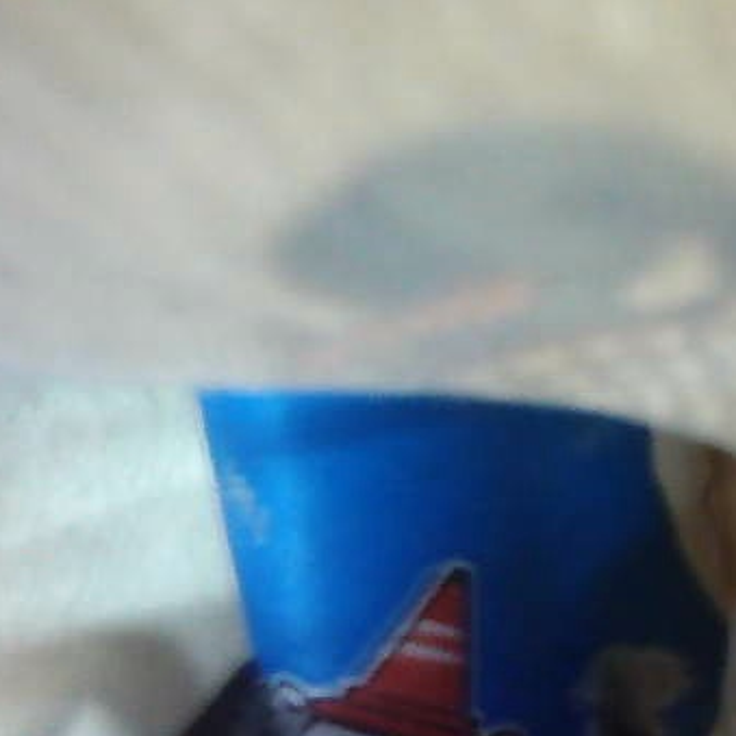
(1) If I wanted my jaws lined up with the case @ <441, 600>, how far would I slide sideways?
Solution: 0.2 cm right
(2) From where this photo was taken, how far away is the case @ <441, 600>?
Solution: about 9.2 cm
